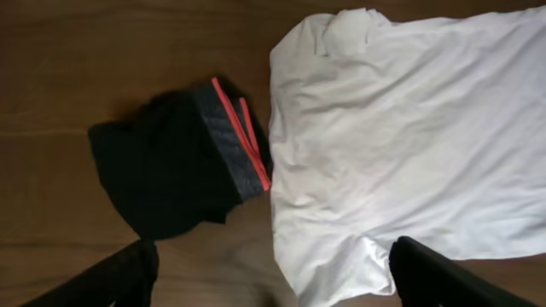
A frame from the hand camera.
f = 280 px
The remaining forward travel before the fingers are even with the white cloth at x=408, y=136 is 36 cm.
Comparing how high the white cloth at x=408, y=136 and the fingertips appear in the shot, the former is higher.
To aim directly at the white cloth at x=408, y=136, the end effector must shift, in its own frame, down.
